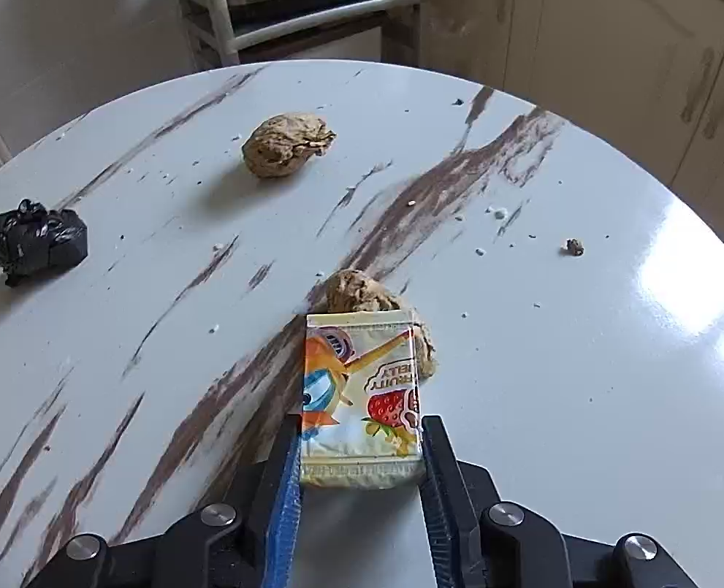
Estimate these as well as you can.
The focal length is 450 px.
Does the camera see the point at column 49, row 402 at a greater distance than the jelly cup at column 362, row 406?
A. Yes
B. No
A
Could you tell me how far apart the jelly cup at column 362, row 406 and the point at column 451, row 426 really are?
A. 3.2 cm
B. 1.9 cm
A
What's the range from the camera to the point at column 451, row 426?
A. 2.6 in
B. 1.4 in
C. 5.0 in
C
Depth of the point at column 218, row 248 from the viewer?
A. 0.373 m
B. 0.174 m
B
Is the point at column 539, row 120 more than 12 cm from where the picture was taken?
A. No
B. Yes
B
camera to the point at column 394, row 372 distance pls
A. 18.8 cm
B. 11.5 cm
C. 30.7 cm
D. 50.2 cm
B
